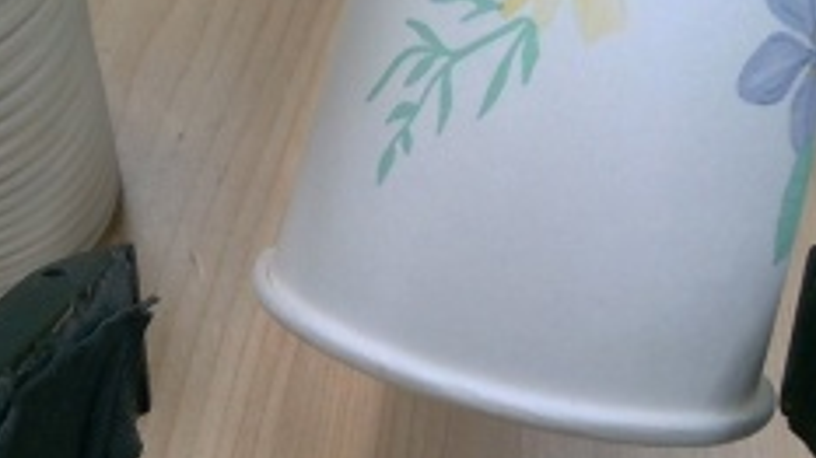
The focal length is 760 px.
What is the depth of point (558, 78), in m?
0.083
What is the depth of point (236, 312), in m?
0.195
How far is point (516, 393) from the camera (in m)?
0.088
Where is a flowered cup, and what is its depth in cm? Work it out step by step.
Position in the image: (530, 253)
Edges: (334, 65), (811, 160)
Size in the image = √((811 − 334)² + (160 − 65)²) = 486 px
True size ≈ 5.8 cm
Depth = focal length × true size ÷ size in the image = 760 × 5.8 ÷ 486 = 9.1 cm
